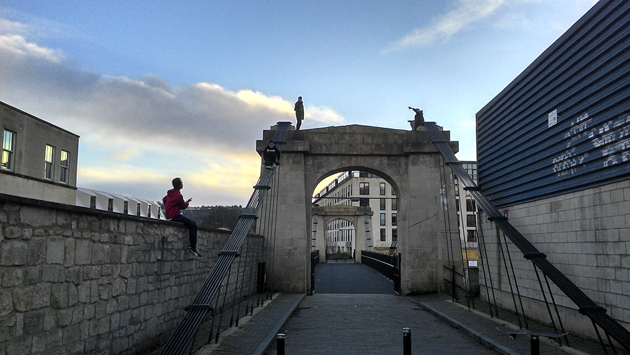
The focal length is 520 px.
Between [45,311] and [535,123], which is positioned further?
[535,123]

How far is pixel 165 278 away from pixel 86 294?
233 centimetres

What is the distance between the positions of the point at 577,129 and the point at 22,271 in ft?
25.9

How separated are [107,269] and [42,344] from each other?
1.35 m

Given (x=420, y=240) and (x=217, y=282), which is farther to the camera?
(x=420, y=240)

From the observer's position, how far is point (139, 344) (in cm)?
656

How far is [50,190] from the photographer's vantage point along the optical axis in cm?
2472

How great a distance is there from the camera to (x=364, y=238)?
4456 cm

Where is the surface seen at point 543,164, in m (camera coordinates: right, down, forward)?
(4.18, -0.24, 9.51)

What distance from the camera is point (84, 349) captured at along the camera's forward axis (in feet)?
16.8

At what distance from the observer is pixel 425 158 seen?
16984 mm

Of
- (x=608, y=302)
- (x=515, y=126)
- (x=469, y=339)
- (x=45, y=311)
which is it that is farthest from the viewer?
(x=515, y=126)

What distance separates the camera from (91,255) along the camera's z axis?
17.4 feet

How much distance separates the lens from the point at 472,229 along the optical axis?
65.0 m

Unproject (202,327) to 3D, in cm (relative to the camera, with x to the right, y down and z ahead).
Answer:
(-193, 258, 891)

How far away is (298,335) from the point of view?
30.1ft

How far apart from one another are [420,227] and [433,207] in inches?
31.3

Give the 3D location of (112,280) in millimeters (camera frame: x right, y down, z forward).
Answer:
(-2268, 1153, 5797)

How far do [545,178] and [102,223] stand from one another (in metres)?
7.58

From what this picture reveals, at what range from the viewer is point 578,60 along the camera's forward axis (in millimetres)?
8375

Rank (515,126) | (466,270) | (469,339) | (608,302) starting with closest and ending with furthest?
(608,302), (469,339), (515,126), (466,270)

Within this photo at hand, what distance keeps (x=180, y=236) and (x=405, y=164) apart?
10482mm
